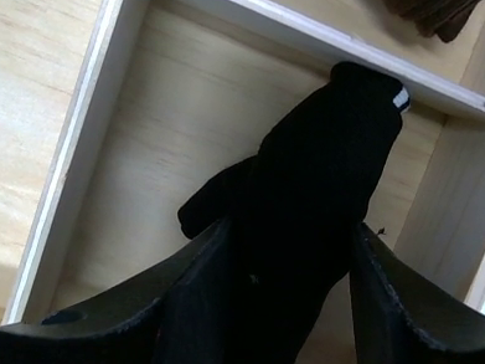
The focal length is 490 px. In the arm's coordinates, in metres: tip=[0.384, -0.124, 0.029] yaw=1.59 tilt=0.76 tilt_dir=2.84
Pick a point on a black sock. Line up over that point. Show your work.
Black sock: pixel (316, 164)
Spot straight below the gripper: (292, 231)
Error right in the image ≈ 0.003 m
Error up in the image ≈ 0.023 m
Image right, in the arm's axes = (cos(yaw), sin(yaw)) = (cos(1.59), sin(1.59)) = (-0.019, 1.000)
Image up, in the arm's axes = (-sin(yaw), cos(yaw)) = (-1.000, -0.019)
Move = error right × image right + error up × image up = 0.003 × (-0.019, 1.000) + 0.023 × (-1.000, -0.019) = (-0.023, 0.003) m
Target = tip + move = (0.384, -0.124) + (-0.023, 0.003) = (0.361, -0.121) m
Length of the move = √((-0.023)² + 0.003²) = 0.023 m
Lined up before the move (within 0.02 m)? 0.023 ≥ 0.02, so no
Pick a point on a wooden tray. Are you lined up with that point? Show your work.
Wooden tray: pixel (278, 12)
Spot straight below the gripper: (292, 231)
Error right in the image ≈ -0.009 m
Error up in the image ≈ 0.060 m
Image right, in the arm's axes = (cos(yaw), sin(yaw)) = (cos(1.59), sin(1.59)) = (-0.019, 1.000)
Image up, in the arm's axes = (-sin(yaw), cos(yaw)) = (-1.000, -0.019)
Move = error right × image right + error up × image up = -0.009 × (-0.019, 1.000) + 0.060 × (-1.000, -0.019) = (-0.060, -0.010) m
Target = tip + move = (0.384, -0.124) + (-0.060, -0.010) = (0.324, -0.134) m
Length of the move = √((-0.060)² + (-0.010)²) = 0.061 m
Lined up (within 0.02 m)? 0.061 ≥ 0.02, so no
